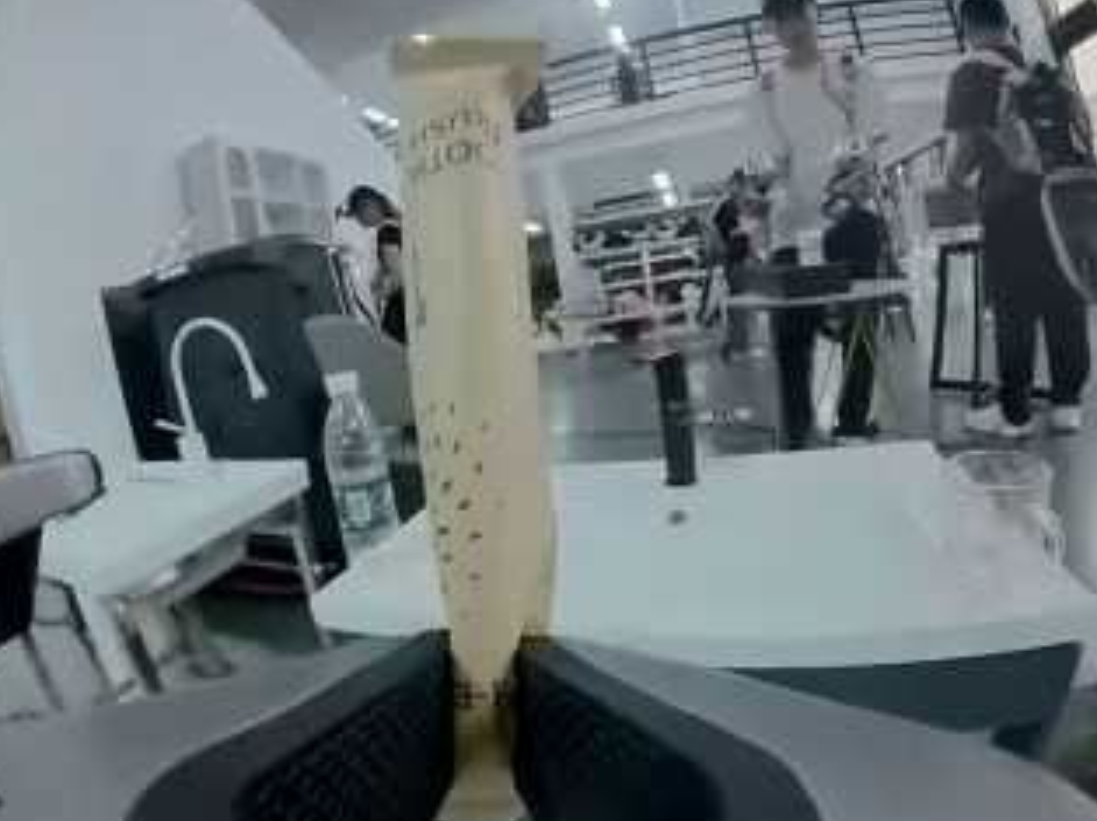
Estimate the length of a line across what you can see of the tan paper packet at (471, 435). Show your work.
Physical span ≈ 2.5 cm
Opposite edges: (422, 437), (544, 434)
Apparent span = √((544 − 422)² + (437 − 434)²) = 122 px
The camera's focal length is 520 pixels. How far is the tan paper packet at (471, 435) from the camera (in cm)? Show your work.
Distance = focal length × physical span ÷ apparent span = 520 × 2.5 ÷ 122 = 10.7 cm
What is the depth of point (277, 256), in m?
1.303
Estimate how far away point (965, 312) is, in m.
1.912
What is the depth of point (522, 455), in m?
0.104
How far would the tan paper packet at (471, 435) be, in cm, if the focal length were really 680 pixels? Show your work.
Distance = focal length × physical span ÷ apparent span = 680 × 2.5 ÷ 122 = 13.9 cm
